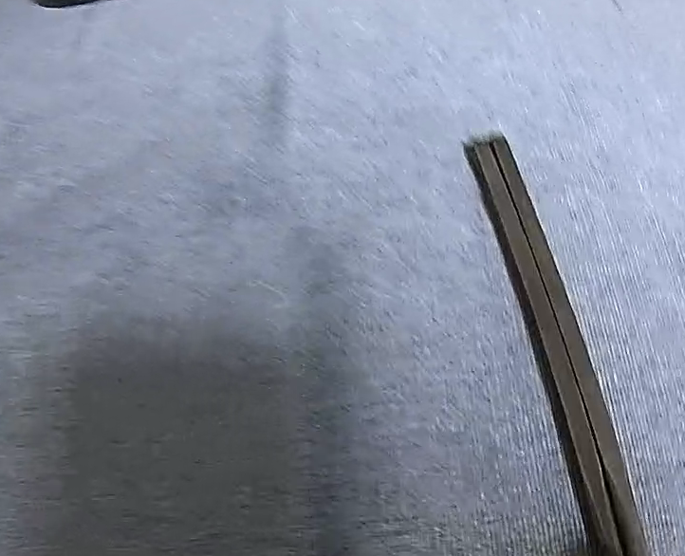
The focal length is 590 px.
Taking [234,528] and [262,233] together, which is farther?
[262,233]

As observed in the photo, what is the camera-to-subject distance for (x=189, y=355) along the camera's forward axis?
154 mm

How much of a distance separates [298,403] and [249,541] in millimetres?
36

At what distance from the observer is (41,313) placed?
166 mm

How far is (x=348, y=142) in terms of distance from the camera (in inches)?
7.85

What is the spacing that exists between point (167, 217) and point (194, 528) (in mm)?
98

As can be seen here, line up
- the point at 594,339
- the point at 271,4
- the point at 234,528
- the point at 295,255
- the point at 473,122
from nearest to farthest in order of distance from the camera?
the point at 234,528
the point at 594,339
the point at 295,255
the point at 473,122
the point at 271,4

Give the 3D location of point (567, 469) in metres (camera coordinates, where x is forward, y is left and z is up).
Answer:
(0.129, -0.055, -0.046)

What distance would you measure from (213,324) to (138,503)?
5.2 cm

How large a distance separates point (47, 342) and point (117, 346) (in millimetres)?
25

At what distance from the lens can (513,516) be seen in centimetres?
12.4

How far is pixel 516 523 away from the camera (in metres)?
0.12

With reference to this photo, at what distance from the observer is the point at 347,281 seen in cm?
16.5

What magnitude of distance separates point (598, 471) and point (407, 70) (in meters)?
0.17

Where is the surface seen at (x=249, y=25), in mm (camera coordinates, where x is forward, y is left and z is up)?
(254, 47, 119)

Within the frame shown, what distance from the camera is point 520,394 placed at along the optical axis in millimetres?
142

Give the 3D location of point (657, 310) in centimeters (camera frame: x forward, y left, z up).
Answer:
(15.6, -9.3, -0.7)

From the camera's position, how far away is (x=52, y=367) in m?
0.15

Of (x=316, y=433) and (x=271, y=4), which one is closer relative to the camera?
(x=316, y=433)

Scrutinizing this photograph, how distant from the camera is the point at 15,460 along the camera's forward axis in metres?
0.14

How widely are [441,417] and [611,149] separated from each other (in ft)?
0.42

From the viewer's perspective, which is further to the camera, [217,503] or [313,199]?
[313,199]

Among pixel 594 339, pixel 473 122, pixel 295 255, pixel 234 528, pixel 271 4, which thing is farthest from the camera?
pixel 271 4
